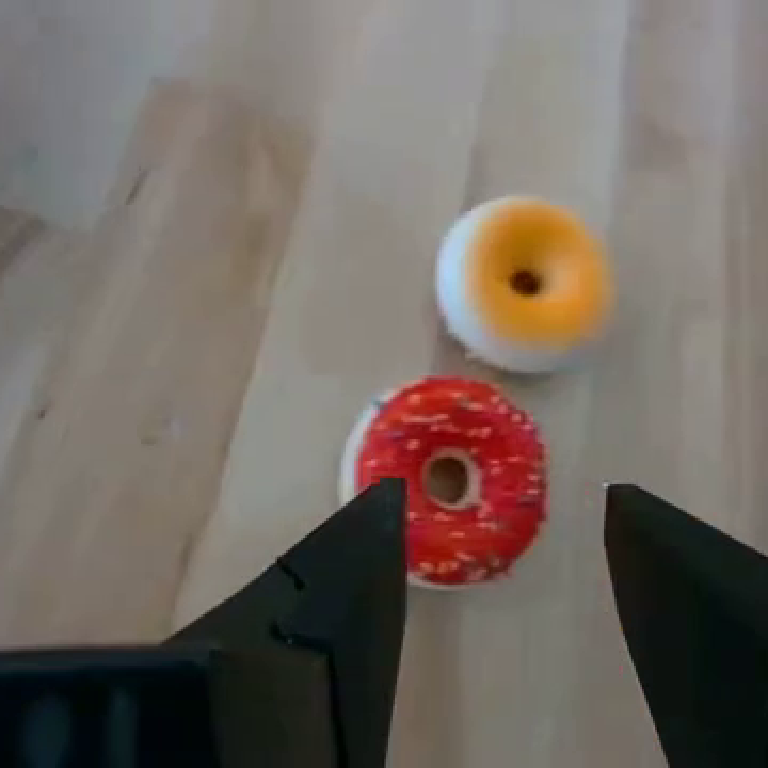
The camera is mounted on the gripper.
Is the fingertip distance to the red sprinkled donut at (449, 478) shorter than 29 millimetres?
No.

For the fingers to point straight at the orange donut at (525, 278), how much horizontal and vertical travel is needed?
Right: 9 millimetres; up: 20 millimetres.

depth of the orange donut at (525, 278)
188 millimetres.

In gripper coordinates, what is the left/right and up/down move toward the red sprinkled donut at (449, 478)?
Left: 12 millimetres; down: 23 millimetres.

